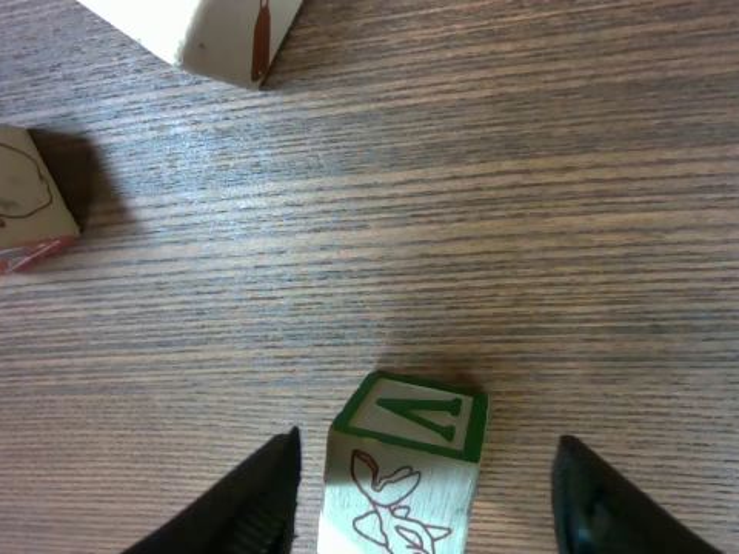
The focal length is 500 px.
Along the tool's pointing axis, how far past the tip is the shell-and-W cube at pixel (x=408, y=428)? roughly 0.6 centimeters
